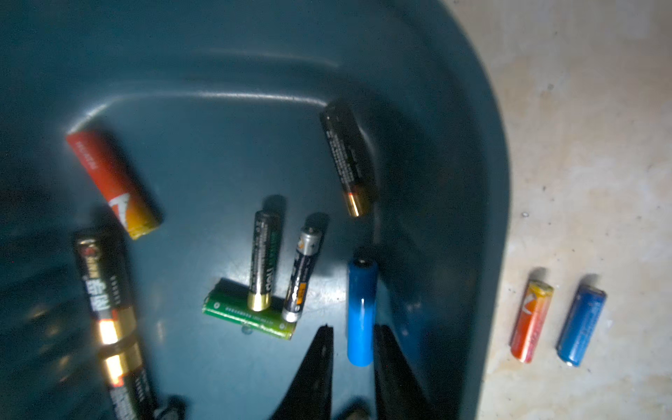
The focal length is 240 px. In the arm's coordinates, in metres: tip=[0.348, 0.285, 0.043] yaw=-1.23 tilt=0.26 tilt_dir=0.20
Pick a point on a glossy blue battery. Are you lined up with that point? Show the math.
Glossy blue battery: pixel (360, 308)
Spot straight below the gripper: (341, 300)
Offset right in the image: about 0.009 m
Offset up in the image: about 0.003 m
Image right, in the arm's axes = (cos(yaw), sin(yaw)) = (cos(-1.23), sin(-1.23)) = (0.334, -0.942)
Image up, in the arm's axes = (-sin(yaw), cos(yaw)) = (0.942, 0.334)
Move = offset right * image right + offset up * image up = 0.009 * (0.334, -0.942) + 0.003 * (0.942, 0.334) = (0.006, -0.007) m
Target = tip + move = (0.348, 0.285) + (0.006, -0.007) = (0.354, 0.278) m
Length of the move = sqrt(0.006^2 + (-0.007)^2) = 0.009 m
Lined up (within 0.02 m)? 0.009 < 0.02, so yes
